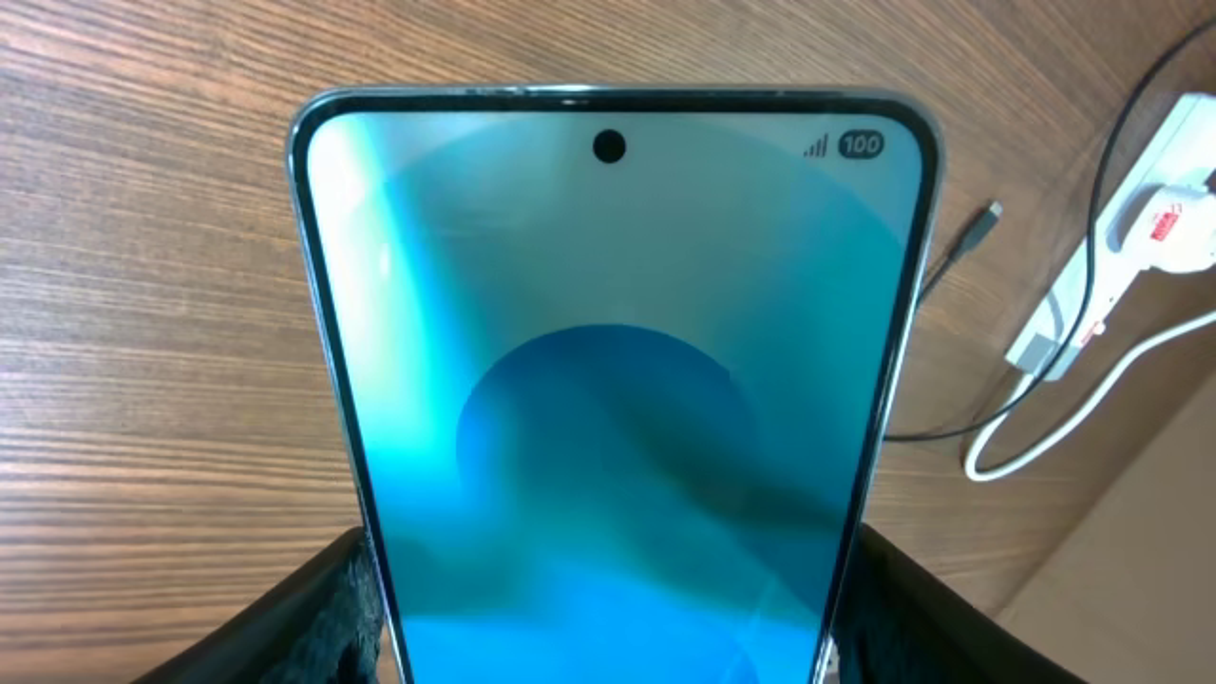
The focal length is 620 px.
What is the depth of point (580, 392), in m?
0.080
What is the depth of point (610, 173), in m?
0.068
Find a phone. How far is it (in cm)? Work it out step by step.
Position in the image: (614, 259)
Endpoints: (335, 384), (892, 384)
Apparent span = 892 − 335 = 557 px
Physical span ≈ 7.1 cm
Distance from the camera = focal length × physical span ÷ apparent span = 620 × 7.1 ÷ 557 = 7.9 cm
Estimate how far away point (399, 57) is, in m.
0.199
